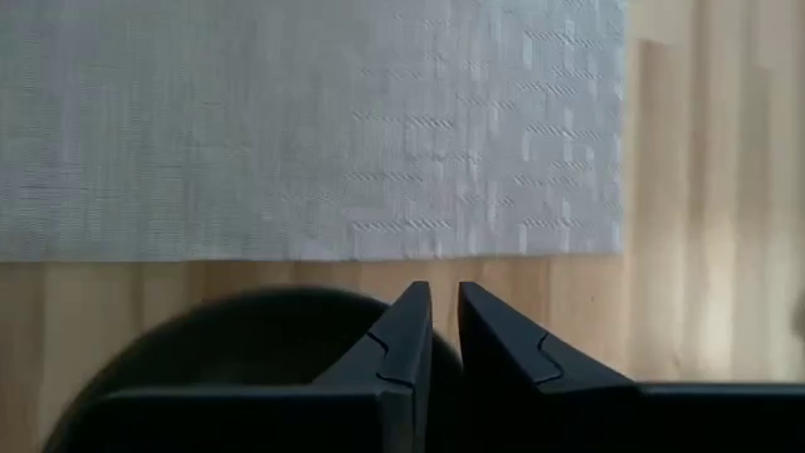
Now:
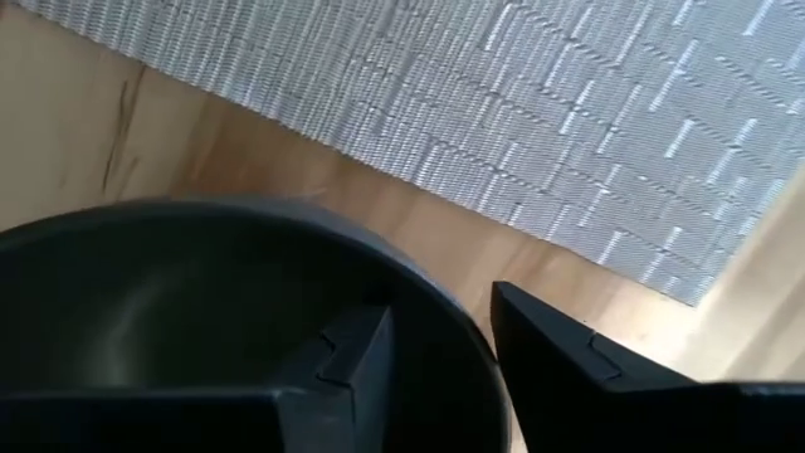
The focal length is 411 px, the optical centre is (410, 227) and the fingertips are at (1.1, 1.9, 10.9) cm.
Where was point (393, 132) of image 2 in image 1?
[323, 231]
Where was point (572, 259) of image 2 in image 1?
[500, 260]
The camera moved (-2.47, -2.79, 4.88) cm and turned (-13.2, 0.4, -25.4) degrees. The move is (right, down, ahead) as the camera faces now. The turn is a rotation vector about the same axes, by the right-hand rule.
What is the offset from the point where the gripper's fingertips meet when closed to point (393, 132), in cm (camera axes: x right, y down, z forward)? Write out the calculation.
In image 1: (323, 231)
Lens distortion: small
Without the rotation = (323, 231) rotated by (13.2, -0.4, 25.4) degrees = (345, 98)
Parallax in x = 345 − 393 = -48 px
Pixels from centre = 345 − 410 = -65 px
Depth = (focal length × move right − pixels from centre × move ahead) ÷ parallax = (411 × (-2.47) − (-65) × 4.88) ÷ (-48) = (-1015.17 − (-317.2)) ÷ (-48) = -697.97 ÷ (-48) = 14.5 cm
Right of the camera = (x − centre x) × depth ÷ focal length = (393 − 410) × 14.5 ÷ 411 = -0.6 cm
Down from the camera = (y − centre y) × depth ÷ focal length = (132 − 227) × 14.5 ÷ 411 = -3.4 cm
Offset = (right, down, depth) − fingertips = (-0.6, -3.4, 14.5) − (1.1, 1.9, 10.9) = (-1.7, -5.3, 3.6) cm
Between the fingers? no
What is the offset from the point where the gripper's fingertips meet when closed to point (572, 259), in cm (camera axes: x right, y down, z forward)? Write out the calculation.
In image 1: (500, 260)
Lens distortion: small
Without the rotation = (500, 260) rotated by (13.2, -0.4, 25.4) degrees = (495, 203)
Parallax in x = 495 − 572 = -77 px
Pixels from centre = 495 − 410 = 85 px
Depth = (focal length × move right − pixels from centre × move ahead) ÷ parallax = (411 × (-2.47) − 85 × 4.88) ÷ (-77) = (-1015.17 − 414.8) ÷ (-77) = -1429.97 ÷ (-77) = 18.6 cm
Right of the camera = (x − centre x) × depth ÷ focal length = (572 − 410) × 18.6 ÷ 411 = 7.3 cm
Down from the camera = (y − centre y) × depth ÷ focal length = (259 − 227) × 18.6 ÷ 411 = 1.4 cm
Offset = (right, down, depth) − fingertips = (7.3, 1.4, 18.6) − (1.1, 1.9, 10.9) = (6.2, -0.5, 7.7) cm
Between the fingers? no
